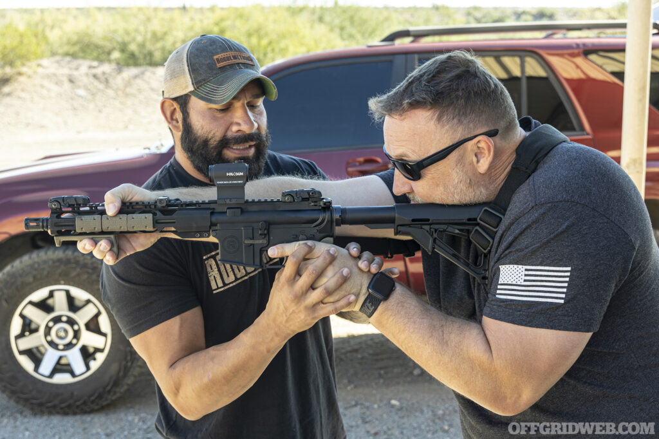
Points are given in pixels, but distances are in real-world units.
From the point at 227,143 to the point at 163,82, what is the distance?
379 millimetres

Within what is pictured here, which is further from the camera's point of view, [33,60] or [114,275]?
[33,60]

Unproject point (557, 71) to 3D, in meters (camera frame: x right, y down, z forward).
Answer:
(1.71, -1.11, 4.57)

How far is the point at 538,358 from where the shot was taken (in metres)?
1.70

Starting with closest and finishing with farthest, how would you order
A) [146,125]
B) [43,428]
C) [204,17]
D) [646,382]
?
[646,382] → [43,428] → [146,125] → [204,17]

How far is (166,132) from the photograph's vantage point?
61.4ft

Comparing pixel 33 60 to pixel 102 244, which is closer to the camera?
pixel 102 244

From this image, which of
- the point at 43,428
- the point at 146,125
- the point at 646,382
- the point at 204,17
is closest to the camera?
the point at 646,382

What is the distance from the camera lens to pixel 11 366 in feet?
13.4

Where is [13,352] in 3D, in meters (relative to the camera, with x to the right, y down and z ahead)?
(-2.11, 0.89, 4.07)

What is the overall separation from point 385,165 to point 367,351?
5.58 ft

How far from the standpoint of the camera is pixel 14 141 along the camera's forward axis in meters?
17.6

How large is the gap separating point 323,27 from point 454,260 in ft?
89.6

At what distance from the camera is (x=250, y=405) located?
7.59 ft

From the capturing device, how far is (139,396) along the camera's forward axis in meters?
4.55

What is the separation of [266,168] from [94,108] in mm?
19983

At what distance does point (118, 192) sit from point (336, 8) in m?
32.0

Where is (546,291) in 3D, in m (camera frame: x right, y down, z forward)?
(0.60, 0.20, 1.70)

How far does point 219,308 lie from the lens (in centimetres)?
227

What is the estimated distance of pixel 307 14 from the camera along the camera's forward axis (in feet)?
104

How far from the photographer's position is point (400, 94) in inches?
81.3

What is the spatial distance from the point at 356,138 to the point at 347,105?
0.28m

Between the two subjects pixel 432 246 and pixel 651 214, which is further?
pixel 651 214
